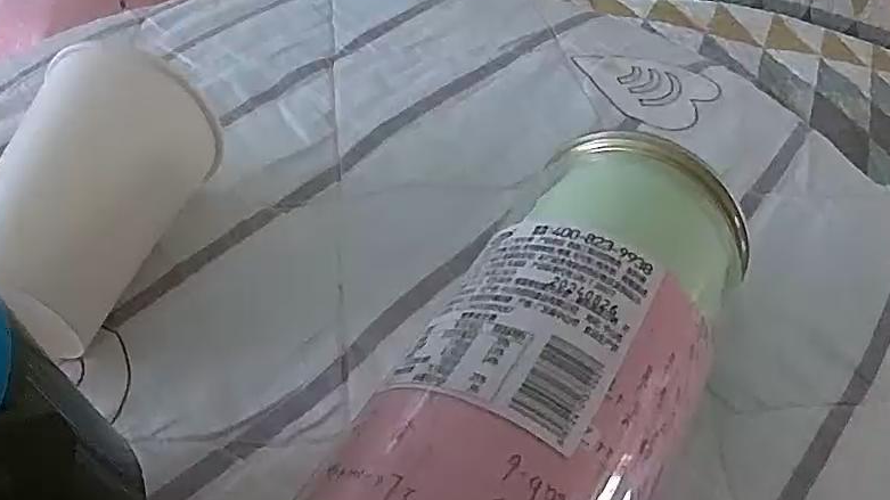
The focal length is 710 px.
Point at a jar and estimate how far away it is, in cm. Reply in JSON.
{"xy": [517, 404], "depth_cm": 12.5}
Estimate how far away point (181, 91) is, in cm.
21.3
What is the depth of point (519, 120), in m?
0.270
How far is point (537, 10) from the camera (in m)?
0.328
